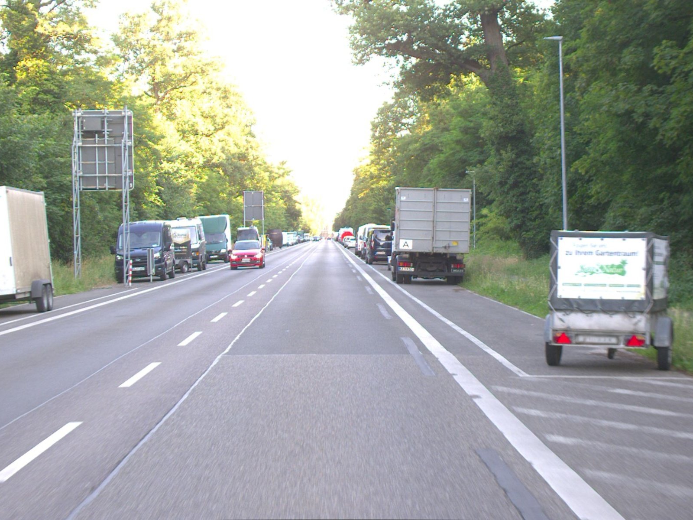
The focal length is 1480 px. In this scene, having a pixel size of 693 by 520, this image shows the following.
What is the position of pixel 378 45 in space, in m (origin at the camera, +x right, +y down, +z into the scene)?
(1.46, -9.79, 68.18)

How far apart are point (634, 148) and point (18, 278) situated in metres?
18.6

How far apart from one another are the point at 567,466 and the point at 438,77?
63819 millimetres

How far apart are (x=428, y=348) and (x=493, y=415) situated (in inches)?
302

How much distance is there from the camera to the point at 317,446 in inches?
440

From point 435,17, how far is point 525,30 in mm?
6777

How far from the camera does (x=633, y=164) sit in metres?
43.8

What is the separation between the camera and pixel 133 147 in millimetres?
54680

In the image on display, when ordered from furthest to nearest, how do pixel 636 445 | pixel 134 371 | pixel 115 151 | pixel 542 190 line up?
1. pixel 542 190
2. pixel 115 151
3. pixel 134 371
4. pixel 636 445

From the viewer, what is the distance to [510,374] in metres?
17.1

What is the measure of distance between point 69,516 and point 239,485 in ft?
5.02

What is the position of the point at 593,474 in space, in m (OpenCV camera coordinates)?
(1.66, 1.43, 9.97)

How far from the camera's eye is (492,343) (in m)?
21.6

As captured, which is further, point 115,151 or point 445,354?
point 115,151

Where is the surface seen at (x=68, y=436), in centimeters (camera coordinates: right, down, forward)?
(-220, 139, 1176)

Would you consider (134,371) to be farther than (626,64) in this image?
No

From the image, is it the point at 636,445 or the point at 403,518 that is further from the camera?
the point at 636,445

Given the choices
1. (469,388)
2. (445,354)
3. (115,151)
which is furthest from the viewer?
(115,151)

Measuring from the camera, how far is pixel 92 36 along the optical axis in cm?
7835

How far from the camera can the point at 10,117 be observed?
57061 millimetres

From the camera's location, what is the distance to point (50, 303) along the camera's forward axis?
3392 centimetres

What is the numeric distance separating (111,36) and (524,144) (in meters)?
22.6

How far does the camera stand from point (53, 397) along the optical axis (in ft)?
48.6
